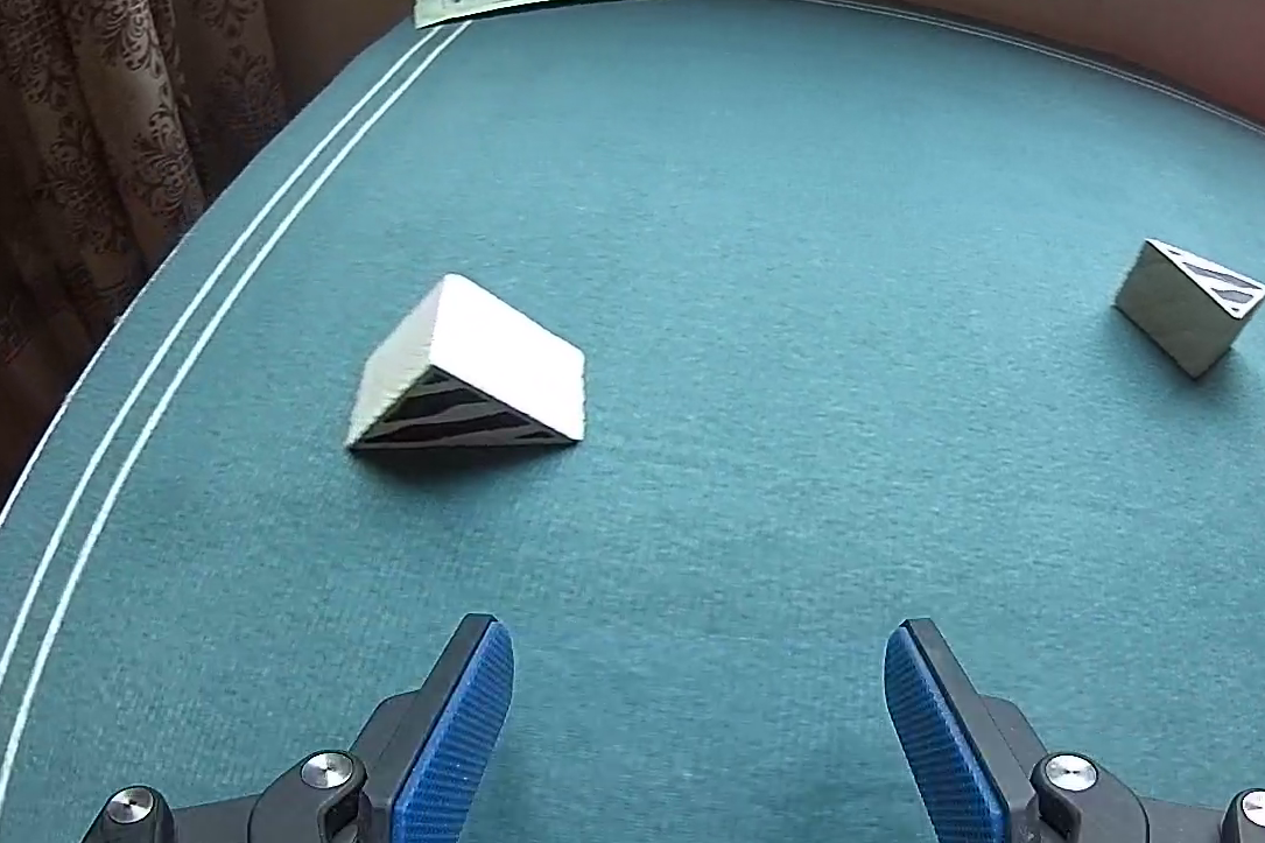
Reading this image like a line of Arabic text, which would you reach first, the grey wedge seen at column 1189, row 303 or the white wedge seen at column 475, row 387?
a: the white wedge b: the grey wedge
b
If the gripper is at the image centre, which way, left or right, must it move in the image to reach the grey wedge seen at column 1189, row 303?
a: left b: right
b
